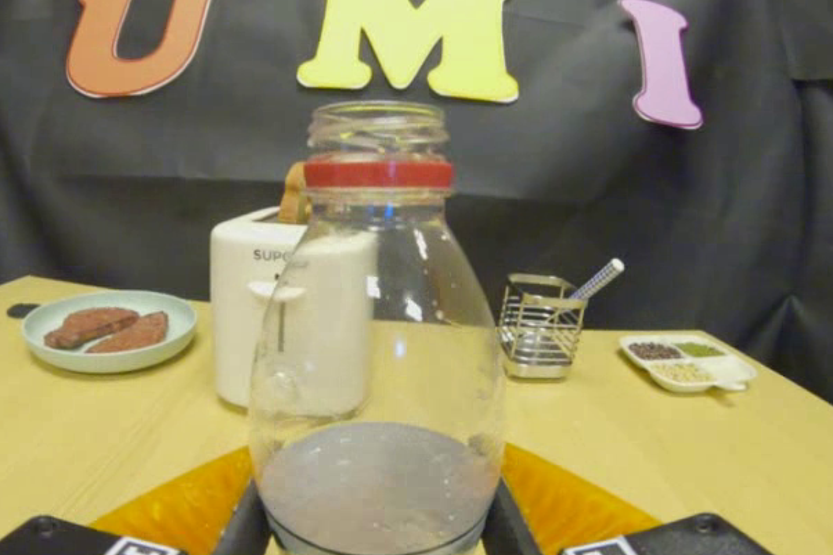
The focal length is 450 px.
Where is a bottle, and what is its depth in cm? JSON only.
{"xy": [378, 377], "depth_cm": 8.8}
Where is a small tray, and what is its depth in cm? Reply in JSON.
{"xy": [698, 367], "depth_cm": 42.6}
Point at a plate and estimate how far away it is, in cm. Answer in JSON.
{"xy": [137, 301], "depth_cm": 50.5}
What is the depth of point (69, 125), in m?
0.630
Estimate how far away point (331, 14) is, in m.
0.612
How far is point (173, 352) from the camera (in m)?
0.402
